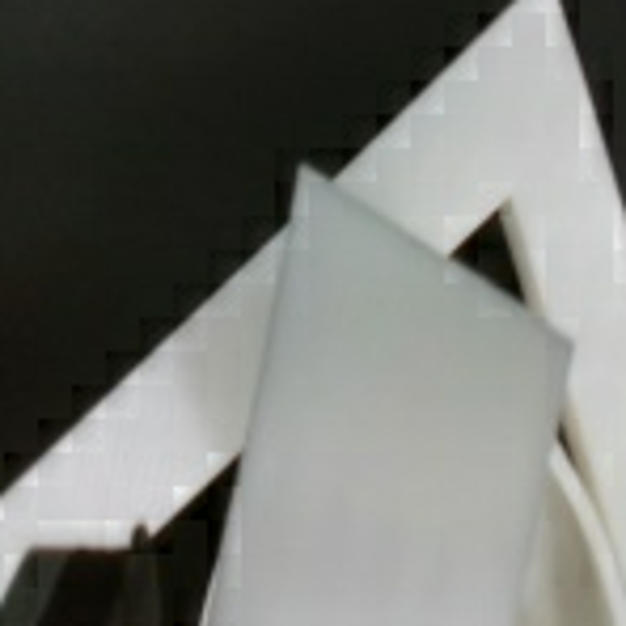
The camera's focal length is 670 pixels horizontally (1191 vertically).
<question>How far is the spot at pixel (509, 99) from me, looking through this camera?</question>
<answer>137 mm</answer>
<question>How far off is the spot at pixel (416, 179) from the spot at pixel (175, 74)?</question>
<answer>71 mm</answer>
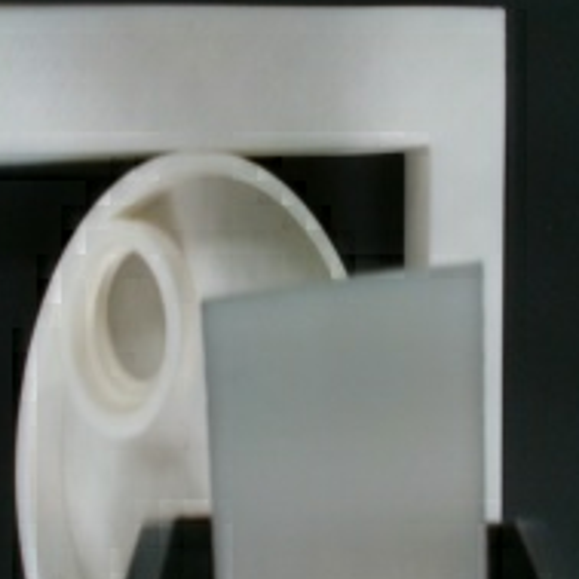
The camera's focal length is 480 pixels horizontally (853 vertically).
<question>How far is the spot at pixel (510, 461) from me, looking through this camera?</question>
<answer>161 mm</answer>
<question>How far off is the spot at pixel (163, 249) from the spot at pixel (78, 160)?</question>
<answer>36 mm</answer>
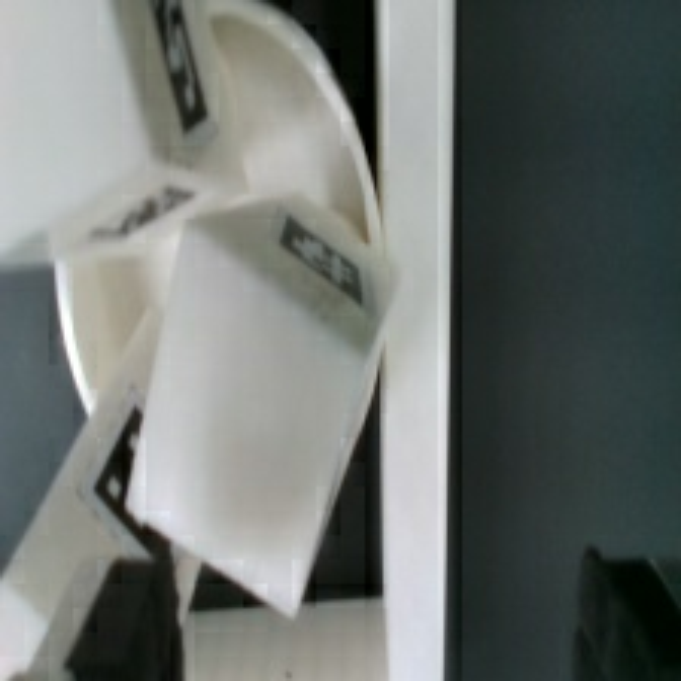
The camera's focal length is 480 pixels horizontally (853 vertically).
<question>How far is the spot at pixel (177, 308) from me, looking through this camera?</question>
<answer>87 mm</answer>
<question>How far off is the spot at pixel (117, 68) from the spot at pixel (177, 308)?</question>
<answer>24 mm</answer>
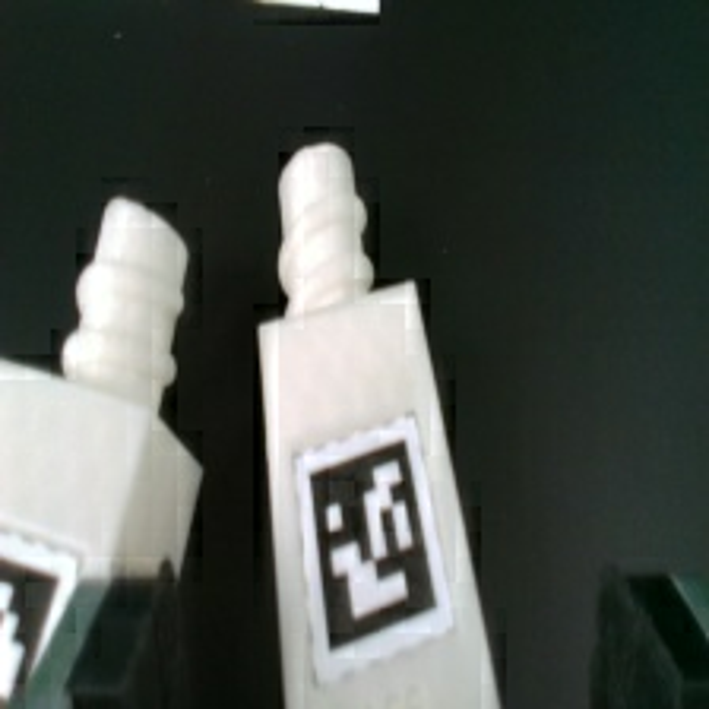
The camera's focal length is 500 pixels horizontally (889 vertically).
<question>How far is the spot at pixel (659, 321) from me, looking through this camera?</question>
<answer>155 mm</answer>
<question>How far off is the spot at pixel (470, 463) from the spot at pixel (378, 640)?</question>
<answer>58 mm</answer>
